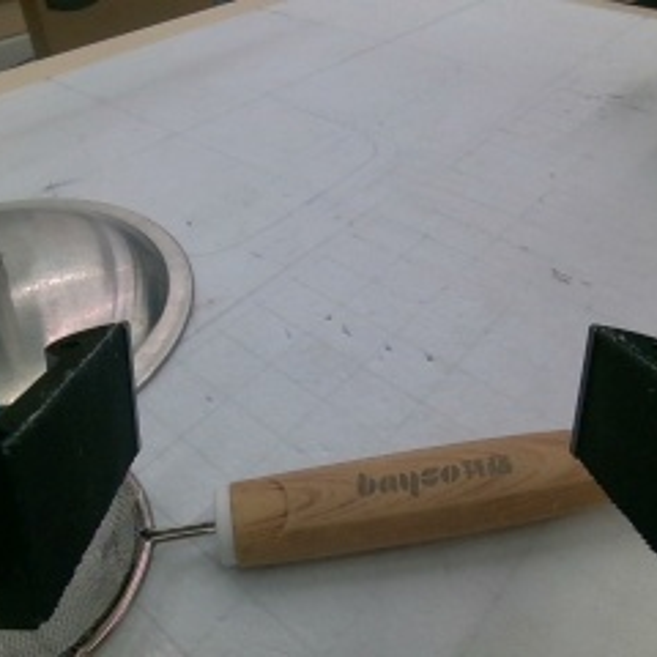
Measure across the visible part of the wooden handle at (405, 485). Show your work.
Physical size: about 2.3 cm
Edges: (400, 452), (415, 544)
Apparent size = sqrt((415 - 400)^2 + (544 - 452)^2) = 93 px
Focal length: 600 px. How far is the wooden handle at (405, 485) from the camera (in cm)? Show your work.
Depth = focal length * physical size / apparent size = 600 * 2.3 / 93 = 14.8 cm
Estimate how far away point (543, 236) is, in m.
0.257
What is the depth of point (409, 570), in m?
0.149
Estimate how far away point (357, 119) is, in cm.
34.1
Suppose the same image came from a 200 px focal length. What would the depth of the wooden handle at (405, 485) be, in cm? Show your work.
Depth = focal length * physical size / apparent size = 200 * 2.3 / 93 = 4.9 cm
